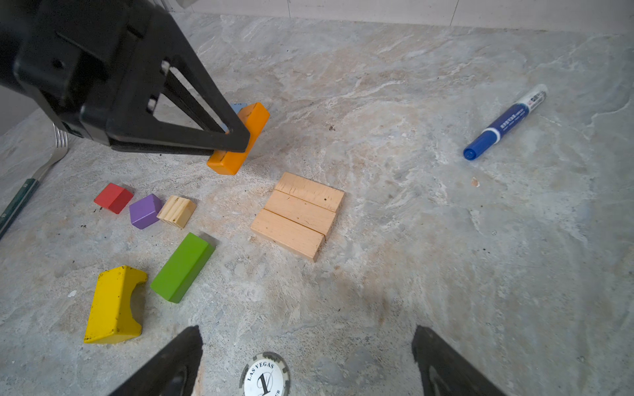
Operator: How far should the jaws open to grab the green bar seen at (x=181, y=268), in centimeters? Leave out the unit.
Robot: 3.2
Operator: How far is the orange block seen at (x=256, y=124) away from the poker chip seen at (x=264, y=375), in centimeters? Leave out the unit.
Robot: 18.8
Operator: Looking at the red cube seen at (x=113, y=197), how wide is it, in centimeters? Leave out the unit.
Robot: 3.4
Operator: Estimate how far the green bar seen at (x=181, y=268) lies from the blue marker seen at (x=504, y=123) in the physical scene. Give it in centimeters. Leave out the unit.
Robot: 36.7
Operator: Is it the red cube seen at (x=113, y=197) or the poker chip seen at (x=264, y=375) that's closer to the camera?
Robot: poker chip
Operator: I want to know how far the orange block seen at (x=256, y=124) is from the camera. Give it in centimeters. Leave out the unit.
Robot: 17.8
